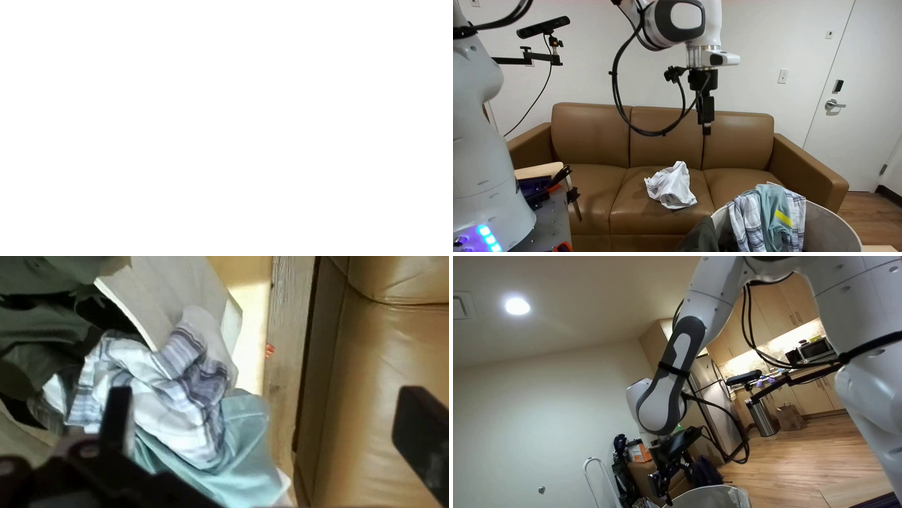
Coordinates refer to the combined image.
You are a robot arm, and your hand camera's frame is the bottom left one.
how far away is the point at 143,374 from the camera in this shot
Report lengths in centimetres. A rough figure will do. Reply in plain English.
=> Relative to the camera, the point at 143,374 sits at a depth of 45 cm.
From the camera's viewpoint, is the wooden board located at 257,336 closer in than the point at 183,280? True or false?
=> False.
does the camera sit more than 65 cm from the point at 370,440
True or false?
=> True.
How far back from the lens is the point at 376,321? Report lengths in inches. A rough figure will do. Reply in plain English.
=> The point at 376,321 is at a depth of 33 in.
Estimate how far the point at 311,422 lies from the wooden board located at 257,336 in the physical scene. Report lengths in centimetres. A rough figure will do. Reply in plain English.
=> In the real scene, the wooden board located at 257,336 and the point at 311,422 are separated by 45 cm, point to point.
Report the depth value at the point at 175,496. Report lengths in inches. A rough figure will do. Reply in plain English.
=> The distance from the camera to the point at 175,496 is 4 in.
